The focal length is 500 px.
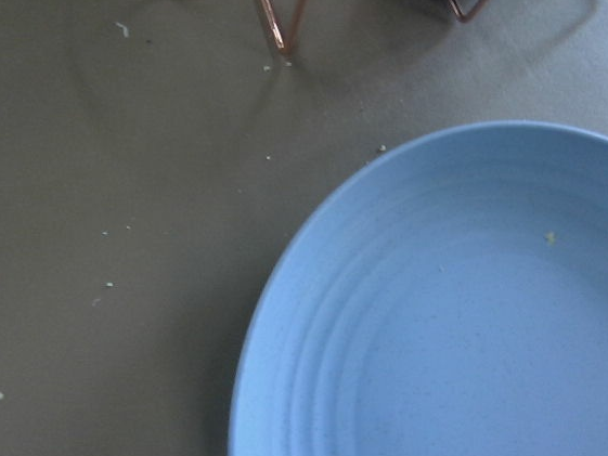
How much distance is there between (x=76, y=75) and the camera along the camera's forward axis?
0.199 m

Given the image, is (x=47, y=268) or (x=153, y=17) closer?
(x=47, y=268)

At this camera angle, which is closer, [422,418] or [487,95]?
[422,418]

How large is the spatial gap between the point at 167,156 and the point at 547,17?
0.644 feet

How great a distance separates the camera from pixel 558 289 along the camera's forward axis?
0.683ft

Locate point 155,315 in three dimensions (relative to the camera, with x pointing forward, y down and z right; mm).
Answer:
(179, 32, -53)

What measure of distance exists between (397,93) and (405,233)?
0.221 ft

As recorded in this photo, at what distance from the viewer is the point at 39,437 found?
6.37 inches

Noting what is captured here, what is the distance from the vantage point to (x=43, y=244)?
179mm

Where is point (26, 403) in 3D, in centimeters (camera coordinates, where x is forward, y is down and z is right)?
(16.4, 5.8, -9.2)

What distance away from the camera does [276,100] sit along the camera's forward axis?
0.212 meters

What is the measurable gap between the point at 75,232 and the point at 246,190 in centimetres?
6.5

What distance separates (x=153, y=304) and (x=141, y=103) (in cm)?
8.1

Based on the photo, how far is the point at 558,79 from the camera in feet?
0.795

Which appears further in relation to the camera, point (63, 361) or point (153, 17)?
point (153, 17)

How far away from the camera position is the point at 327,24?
22.7 cm

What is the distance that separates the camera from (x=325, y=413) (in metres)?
0.172

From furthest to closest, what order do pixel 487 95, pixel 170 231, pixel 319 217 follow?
pixel 487 95 > pixel 170 231 > pixel 319 217

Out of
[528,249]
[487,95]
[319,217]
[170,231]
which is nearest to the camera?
[319,217]

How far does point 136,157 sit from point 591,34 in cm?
22.6

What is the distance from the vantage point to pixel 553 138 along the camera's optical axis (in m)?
0.197

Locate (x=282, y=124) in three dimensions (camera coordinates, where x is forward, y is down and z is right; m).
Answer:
(0.209, -0.043, -0.009)

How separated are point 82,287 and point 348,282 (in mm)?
95
